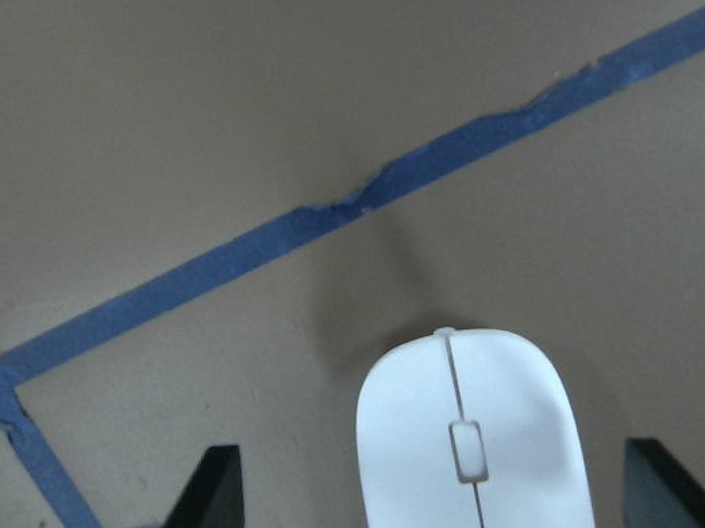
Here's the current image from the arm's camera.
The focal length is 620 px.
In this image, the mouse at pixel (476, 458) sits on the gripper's right.
